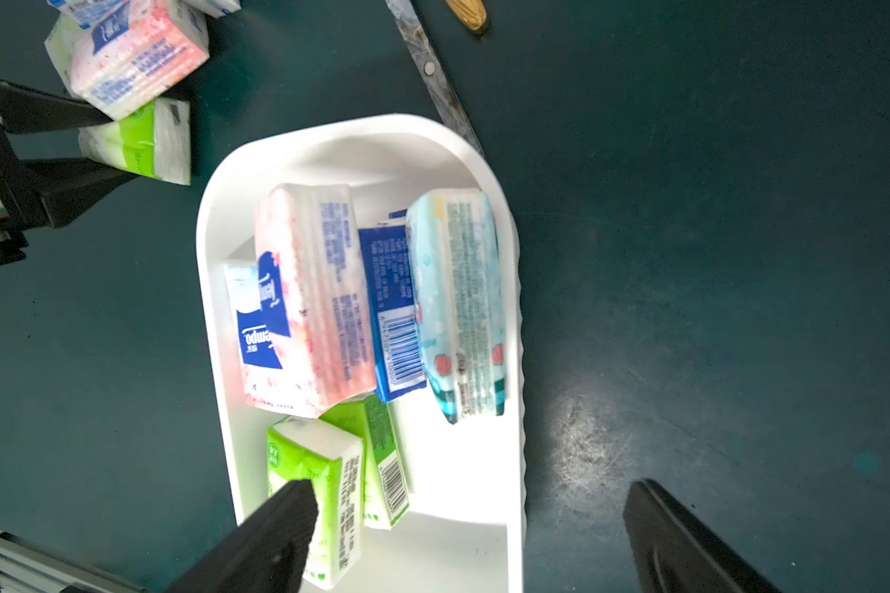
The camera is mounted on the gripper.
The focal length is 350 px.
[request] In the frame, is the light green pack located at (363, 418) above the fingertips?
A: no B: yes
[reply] B: yes
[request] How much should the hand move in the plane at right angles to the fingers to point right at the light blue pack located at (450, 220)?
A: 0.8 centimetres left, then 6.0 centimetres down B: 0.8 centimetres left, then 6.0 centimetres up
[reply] B: 0.8 centimetres left, then 6.0 centimetres up
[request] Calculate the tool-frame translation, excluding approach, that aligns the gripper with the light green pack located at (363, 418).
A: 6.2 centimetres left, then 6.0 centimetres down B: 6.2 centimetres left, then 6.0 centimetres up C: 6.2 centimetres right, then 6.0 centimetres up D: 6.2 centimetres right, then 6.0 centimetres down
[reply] A: 6.2 centimetres left, then 6.0 centimetres down
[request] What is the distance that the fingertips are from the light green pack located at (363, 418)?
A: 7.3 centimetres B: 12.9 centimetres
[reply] B: 12.9 centimetres
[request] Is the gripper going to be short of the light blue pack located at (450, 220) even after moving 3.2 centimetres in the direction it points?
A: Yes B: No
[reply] A: Yes
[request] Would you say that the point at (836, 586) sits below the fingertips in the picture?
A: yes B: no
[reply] A: yes
